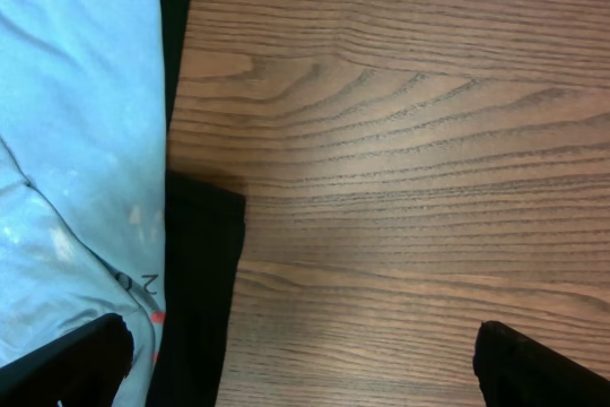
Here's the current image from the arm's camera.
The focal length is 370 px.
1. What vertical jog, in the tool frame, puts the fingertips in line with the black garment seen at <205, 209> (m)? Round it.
down: 0.03 metres
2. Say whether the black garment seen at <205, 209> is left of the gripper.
yes
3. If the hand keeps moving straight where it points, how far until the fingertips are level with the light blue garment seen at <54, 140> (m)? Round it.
0.13 metres
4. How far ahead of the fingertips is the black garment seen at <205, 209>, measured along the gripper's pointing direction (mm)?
125 millimetres
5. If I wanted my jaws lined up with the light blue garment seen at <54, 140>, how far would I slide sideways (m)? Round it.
left: 0.14 metres
